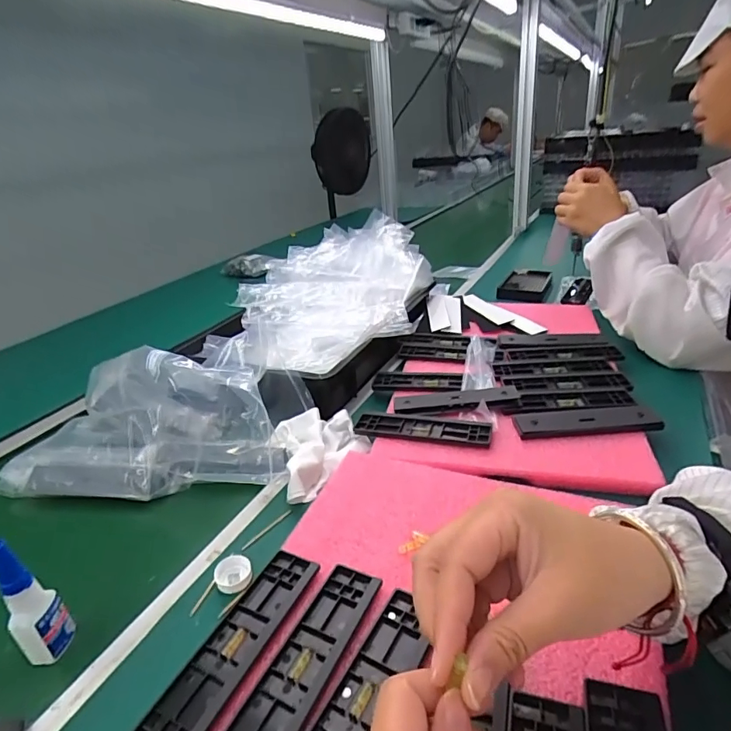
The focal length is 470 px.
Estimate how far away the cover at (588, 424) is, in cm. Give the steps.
Opposite edges: (514, 426), (659, 417)
Real size ≈ 16.7 cm
Apparent size = √((659 - 514)² + (426 - 417)²) = 145 px
Distance = focal length · real size / apparent size = 470 · 16.7 / 145 = 54.1 cm
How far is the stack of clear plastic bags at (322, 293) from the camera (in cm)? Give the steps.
Opposite edges: (245, 360), (430, 266)
Real size ≈ 34.1 cm
Apparent size = √((430 - 245)² + (360 - 266)²) = 208 px
Distance = focal length · real size / apparent size = 470 · 34.1 / 208 = 77.1 cm
